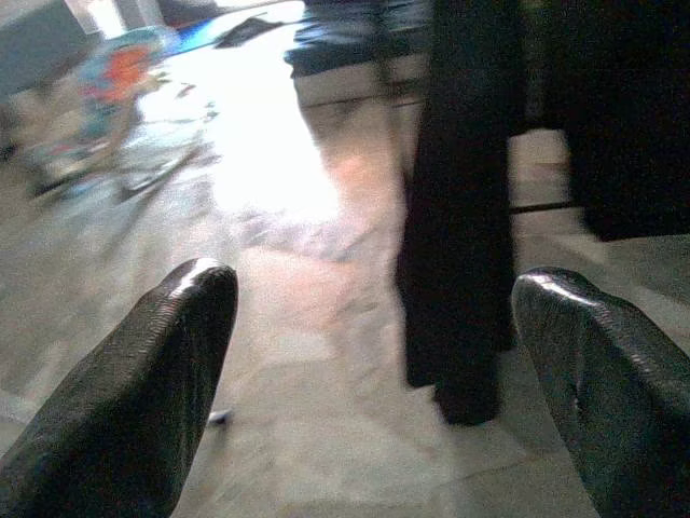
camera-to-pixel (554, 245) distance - 37in
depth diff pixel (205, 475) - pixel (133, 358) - 26in
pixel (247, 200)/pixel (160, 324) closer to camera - Pixel (160, 324)
